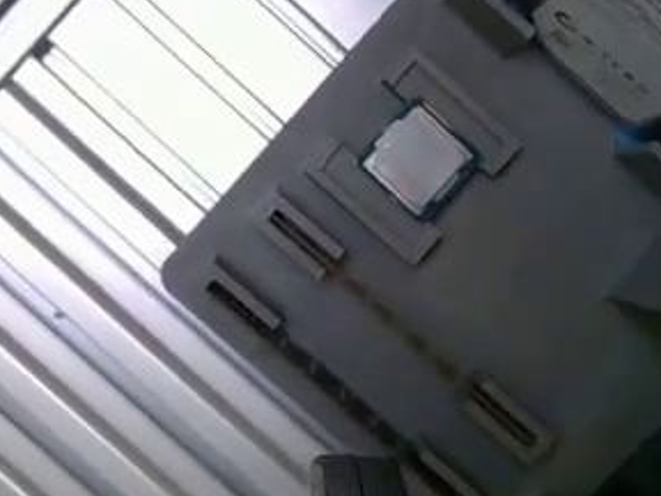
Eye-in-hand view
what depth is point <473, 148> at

Approximately 14.0 in.

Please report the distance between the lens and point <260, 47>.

Approximately 14.4 in.

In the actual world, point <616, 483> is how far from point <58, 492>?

Approximately 8.8 in.

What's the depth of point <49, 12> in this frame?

Approximately 14.2 in.

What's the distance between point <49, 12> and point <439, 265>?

Approximately 7.4 in.

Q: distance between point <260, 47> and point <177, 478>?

Approximately 7.1 in.

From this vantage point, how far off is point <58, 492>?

Approximately 14.7 in.

